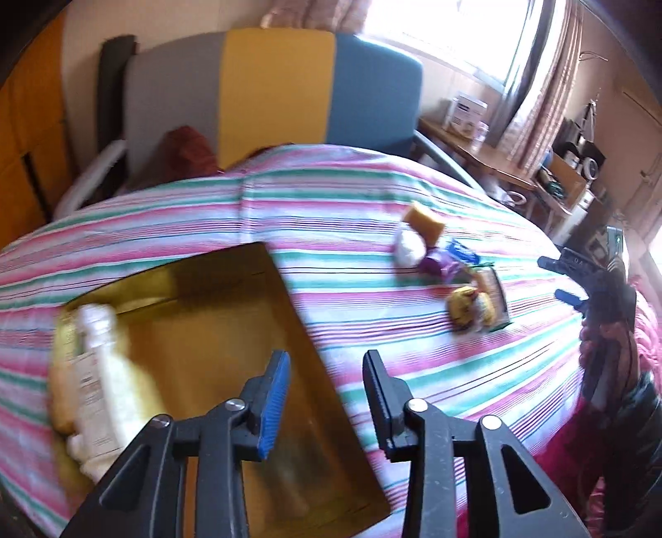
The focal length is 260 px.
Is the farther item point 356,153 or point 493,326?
point 356,153

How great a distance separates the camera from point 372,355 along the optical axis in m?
0.103

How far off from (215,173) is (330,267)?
58.7 cm

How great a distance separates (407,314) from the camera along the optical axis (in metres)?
0.304

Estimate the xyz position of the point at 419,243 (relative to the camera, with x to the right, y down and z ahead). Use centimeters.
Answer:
(13.3, -6.4, 33.9)

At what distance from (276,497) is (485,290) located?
364mm

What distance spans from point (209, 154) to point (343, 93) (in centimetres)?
50.5

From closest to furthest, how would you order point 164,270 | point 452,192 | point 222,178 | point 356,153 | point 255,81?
point 164,270, point 222,178, point 356,153, point 452,192, point 255,81

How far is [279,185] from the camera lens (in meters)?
0.400

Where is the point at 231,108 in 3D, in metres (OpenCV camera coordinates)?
(-0.314, -0.603, 0.652)

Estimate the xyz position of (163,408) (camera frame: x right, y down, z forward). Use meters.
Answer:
(-0.155, 0.116, 0.188)

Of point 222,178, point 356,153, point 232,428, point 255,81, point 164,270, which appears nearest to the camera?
point 232,428

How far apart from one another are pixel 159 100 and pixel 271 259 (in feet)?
2.809

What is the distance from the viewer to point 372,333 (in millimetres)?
278

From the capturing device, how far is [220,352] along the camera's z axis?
23.4cm

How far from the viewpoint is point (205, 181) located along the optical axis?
1.278 feet

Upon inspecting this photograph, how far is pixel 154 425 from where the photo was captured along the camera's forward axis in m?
0.064

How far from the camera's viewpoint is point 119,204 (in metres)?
0.337

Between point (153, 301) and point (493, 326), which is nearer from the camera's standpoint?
point (153, 301)

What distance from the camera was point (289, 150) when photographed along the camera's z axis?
1.515ft

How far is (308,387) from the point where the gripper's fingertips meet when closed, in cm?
11.3

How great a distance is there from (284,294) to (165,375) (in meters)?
0.149

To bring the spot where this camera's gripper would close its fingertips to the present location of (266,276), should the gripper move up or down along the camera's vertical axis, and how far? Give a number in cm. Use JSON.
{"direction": "up", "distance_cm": 4.8}

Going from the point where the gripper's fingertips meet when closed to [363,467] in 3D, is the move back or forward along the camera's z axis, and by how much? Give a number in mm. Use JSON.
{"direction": "forward", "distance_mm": 28}

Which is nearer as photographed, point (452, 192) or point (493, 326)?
point (493, 326)

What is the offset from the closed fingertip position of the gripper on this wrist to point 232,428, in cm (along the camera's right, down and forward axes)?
(-3.0, 1.2, -6.0)

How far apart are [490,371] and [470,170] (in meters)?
0.903
